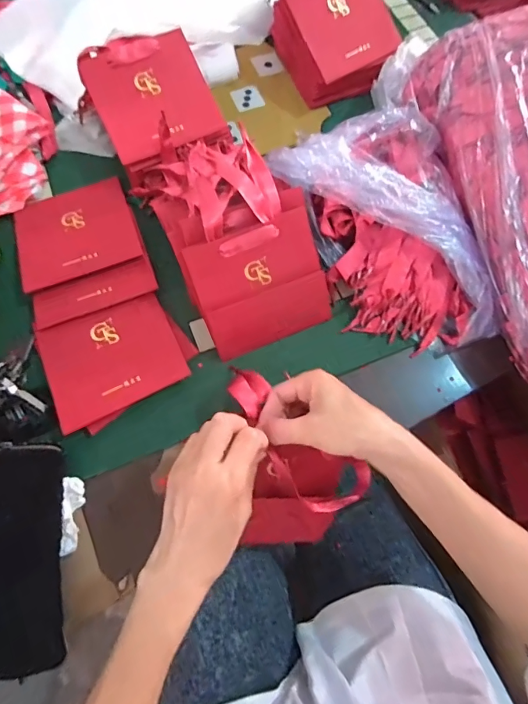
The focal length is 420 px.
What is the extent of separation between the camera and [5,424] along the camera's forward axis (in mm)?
453

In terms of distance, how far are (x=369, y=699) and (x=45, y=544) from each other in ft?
1.13

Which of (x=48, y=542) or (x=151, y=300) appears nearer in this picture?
(x=48, y=542)

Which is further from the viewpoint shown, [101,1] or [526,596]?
[101,1]

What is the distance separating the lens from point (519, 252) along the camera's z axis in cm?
42.9

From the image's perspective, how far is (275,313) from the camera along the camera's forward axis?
1.567 feet

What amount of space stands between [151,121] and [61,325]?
0.891 feet

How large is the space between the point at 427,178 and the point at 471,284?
0.428 feet

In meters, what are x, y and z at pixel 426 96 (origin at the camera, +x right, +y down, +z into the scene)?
(0.212, -0.335, 0.515)

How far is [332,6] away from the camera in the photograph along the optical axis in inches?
20.64

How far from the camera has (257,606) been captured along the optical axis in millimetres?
513

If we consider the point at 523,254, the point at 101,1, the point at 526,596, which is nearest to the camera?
the point at 526,596

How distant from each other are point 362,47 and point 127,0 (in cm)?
36.2

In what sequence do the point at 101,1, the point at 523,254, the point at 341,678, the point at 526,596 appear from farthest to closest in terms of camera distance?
the point at 101,1 → the point at 341,678 → the point at 523,254 → the point at 526,596

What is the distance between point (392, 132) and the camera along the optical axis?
0.48 m

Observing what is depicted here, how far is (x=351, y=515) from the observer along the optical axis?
57.2 cm

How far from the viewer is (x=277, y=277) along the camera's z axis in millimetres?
460

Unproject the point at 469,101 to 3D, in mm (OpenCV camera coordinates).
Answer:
(251, -307, 484)

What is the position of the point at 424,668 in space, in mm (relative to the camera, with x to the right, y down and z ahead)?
(164, 319, 488)

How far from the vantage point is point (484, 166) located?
0.46 metres

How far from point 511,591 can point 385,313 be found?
274 mm

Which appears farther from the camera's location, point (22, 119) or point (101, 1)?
point (101, 1)
